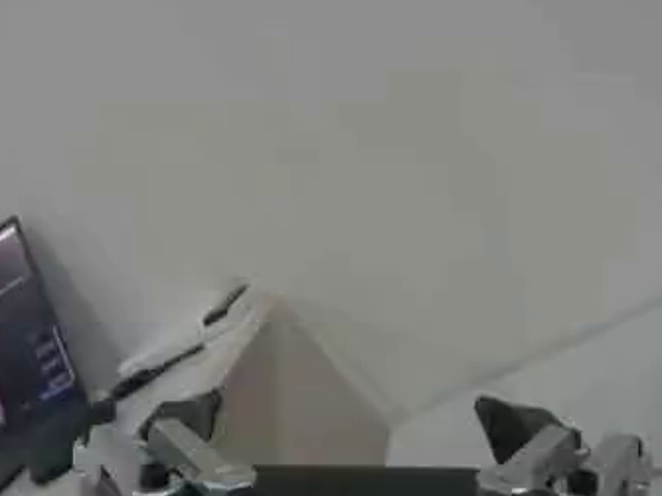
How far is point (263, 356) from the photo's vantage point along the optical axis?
0.815 m

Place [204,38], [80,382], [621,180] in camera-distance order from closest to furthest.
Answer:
1. [621,180]
2. [204,38]
3. [80,382]

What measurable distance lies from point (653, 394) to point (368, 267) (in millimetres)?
325

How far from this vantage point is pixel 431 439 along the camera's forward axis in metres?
0.718

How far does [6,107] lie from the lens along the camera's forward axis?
83.5 cm

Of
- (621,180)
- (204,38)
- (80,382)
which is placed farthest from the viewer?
(80,382)

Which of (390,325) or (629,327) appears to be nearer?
(629,327)

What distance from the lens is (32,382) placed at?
2.795 feet

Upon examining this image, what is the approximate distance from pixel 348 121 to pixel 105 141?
31.3 cm

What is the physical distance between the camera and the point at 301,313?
79.9cm

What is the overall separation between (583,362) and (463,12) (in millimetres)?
380

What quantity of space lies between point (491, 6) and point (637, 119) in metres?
0.184

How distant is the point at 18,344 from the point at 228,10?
51.3 centimetres

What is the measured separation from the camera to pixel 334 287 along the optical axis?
780mm

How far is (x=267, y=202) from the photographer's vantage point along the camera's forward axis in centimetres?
77.6

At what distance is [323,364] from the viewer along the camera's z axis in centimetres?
80.8

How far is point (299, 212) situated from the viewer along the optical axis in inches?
30.25

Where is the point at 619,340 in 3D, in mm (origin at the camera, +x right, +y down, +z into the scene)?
(296, 96, 672)

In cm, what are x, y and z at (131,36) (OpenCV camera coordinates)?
(-23.6, -25.0, 76.8)

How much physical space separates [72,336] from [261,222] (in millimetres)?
334

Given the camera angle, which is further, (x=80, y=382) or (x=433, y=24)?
(x=80, y=382)

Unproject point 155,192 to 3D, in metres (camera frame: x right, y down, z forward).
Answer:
(-0.220, -0.069, 0.812)

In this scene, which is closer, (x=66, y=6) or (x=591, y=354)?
(x=591, y=354)
